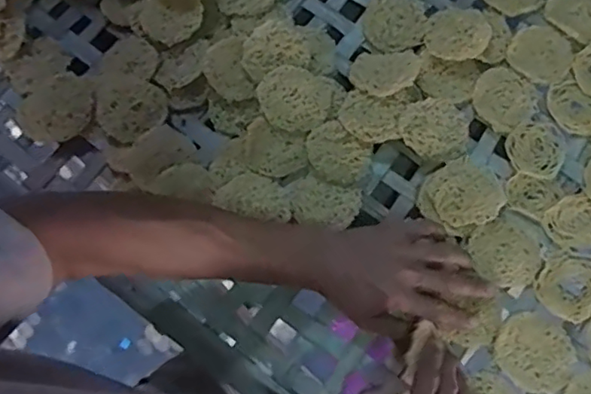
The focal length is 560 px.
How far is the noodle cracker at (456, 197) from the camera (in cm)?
57.5
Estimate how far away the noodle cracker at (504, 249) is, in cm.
56.3
